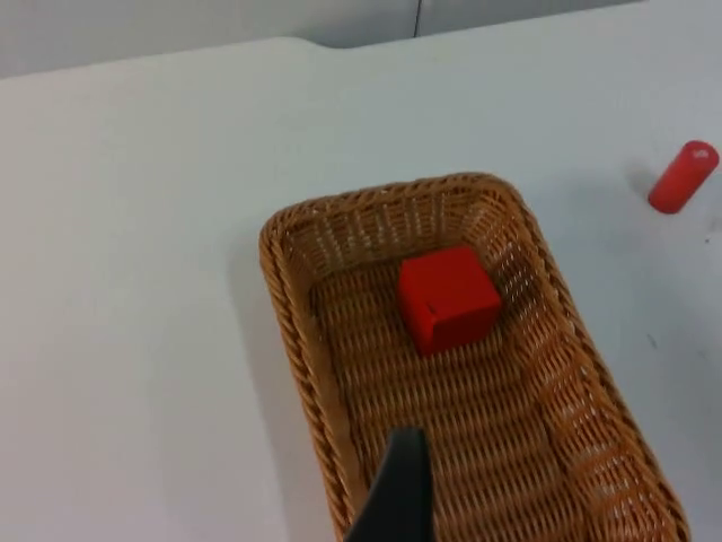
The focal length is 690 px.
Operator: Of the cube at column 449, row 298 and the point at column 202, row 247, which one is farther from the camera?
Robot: The point at column 202, row 247
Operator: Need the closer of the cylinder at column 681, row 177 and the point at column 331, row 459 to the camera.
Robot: The point at column 331, row 459
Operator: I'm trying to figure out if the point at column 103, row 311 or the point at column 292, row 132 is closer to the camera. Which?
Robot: The point at column 103, row 311
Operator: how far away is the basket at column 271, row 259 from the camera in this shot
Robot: 44.8 cm
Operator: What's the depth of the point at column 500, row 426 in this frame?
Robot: 45.4 cm
